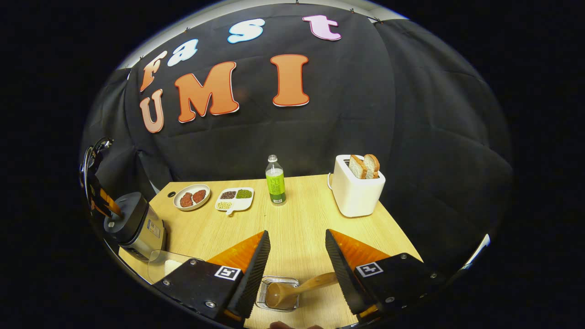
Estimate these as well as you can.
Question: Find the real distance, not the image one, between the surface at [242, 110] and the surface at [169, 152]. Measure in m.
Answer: 0.58m

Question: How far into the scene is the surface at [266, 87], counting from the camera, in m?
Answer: 0.54m

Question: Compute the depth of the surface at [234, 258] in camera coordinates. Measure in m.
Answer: 0.09m

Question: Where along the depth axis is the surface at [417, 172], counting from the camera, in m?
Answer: 0.52m

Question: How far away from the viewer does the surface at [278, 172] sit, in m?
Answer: 0.48m

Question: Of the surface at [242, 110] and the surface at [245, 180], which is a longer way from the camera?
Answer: The surface at [245, 180]

